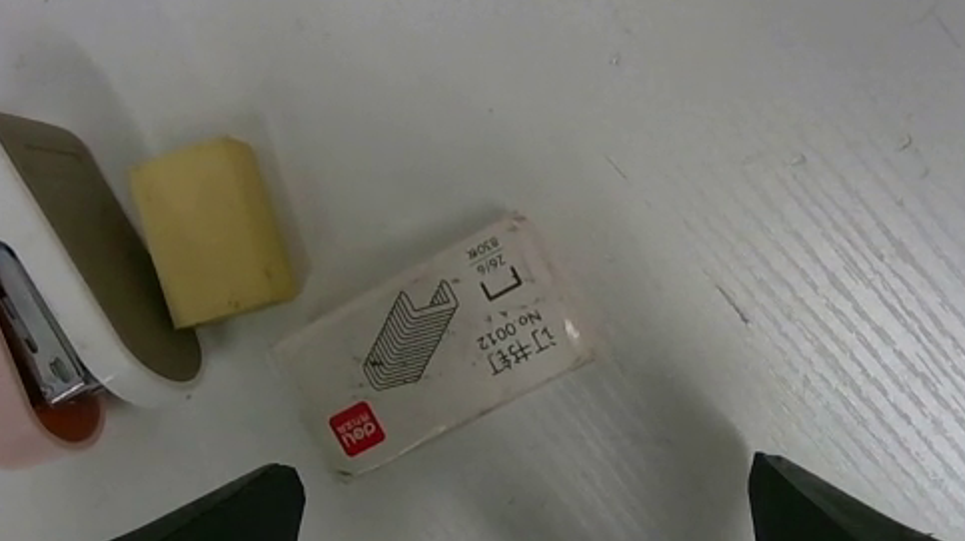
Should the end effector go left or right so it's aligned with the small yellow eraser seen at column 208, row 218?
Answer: Left.
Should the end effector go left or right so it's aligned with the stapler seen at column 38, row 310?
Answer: Left.
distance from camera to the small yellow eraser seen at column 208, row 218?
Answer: Approx. 14.8 centimeters.
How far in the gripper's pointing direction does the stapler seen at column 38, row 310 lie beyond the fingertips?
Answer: Approx. 2.2 centimeters.
